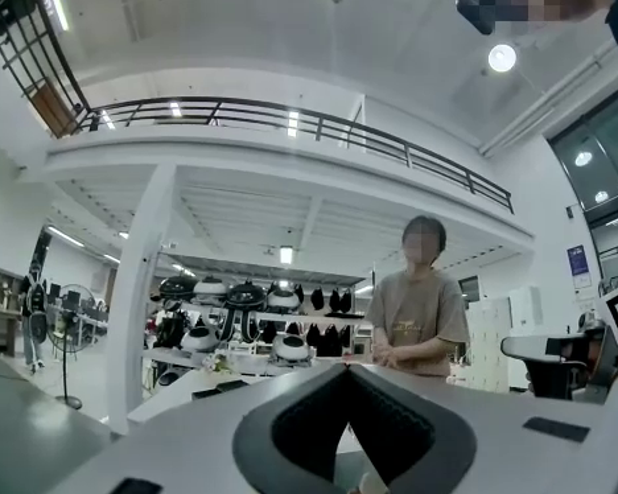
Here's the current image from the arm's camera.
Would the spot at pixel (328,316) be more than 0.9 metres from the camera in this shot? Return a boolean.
true

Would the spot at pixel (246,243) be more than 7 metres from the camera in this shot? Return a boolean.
false

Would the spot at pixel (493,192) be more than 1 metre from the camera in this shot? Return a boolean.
true

